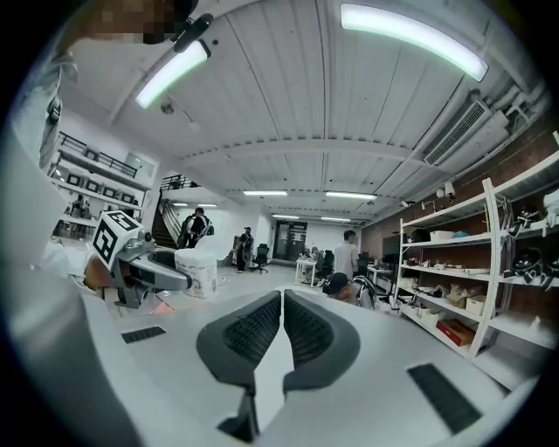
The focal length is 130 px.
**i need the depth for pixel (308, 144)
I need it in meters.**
2.188 m

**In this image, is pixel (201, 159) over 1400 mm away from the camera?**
Yep

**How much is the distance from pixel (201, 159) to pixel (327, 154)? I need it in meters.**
3.064 m

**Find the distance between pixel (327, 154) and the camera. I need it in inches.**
99.3 in

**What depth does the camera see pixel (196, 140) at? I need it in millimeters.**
2419 mm

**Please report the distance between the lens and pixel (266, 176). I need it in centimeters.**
390.8 cm

